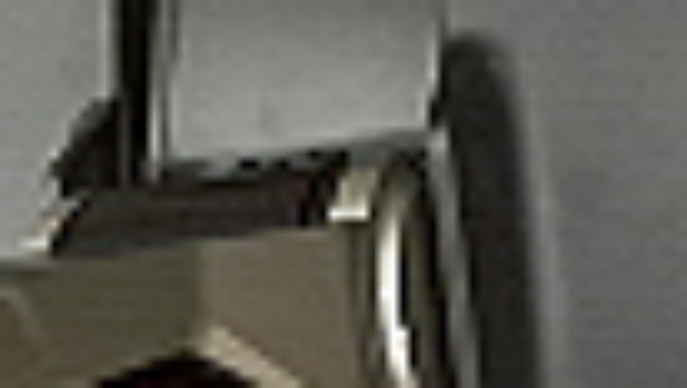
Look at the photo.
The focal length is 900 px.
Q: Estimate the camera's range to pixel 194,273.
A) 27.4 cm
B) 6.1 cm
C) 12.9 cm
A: A) 27.4 cm
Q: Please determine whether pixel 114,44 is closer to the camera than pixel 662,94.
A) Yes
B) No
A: B) No
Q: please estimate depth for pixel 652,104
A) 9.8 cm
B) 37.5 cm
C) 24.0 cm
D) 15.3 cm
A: B) 37.5 cm
